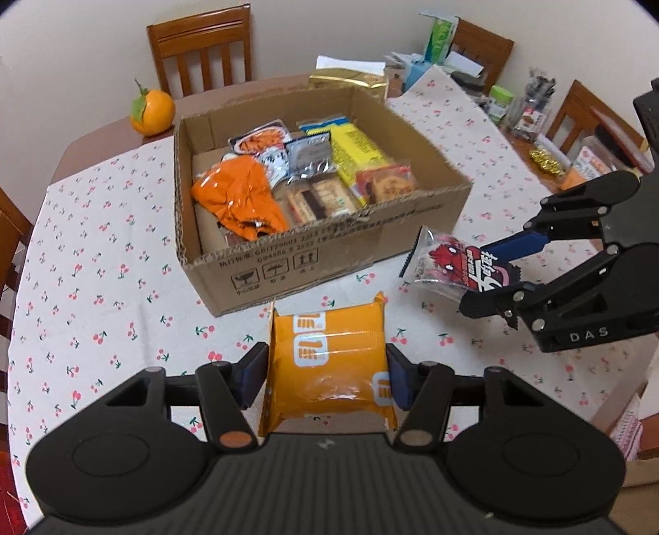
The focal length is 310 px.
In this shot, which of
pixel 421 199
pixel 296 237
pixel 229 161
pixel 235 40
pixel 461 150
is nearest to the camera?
pixel 296 237

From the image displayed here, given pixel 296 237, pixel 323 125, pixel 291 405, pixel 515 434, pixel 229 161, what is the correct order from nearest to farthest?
pixel 515 434 → pixel 291 405 → pixel 296 237 → pixel 229 161 → pixel 323 125

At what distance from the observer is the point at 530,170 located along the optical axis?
0.421 meters

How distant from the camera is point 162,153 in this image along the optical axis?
0.381 m

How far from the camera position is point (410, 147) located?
317 mm

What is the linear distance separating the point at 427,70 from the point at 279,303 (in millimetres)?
510

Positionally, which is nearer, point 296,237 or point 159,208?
point 296,237

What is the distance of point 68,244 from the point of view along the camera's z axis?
0.283 m

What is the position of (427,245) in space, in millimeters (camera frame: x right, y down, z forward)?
(71, -22, 205)

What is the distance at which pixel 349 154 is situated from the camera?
13.02 inches

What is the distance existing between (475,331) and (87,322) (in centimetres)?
37.2

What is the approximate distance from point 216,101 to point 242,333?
46.7cm

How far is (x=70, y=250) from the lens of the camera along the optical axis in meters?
0.278

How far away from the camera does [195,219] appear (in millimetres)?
286

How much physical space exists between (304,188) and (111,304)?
225mm

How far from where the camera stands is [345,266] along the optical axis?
0.868 feet

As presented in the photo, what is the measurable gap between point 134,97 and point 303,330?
1.268m

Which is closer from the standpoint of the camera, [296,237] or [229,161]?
[296,237]

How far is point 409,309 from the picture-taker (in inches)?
10.34

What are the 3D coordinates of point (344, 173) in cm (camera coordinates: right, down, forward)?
(2.0, -10.9, 31.4)

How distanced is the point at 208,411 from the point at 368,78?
0.516 metres

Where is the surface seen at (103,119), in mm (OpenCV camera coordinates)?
(-903, -635, 873)

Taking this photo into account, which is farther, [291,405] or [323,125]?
[323,125]
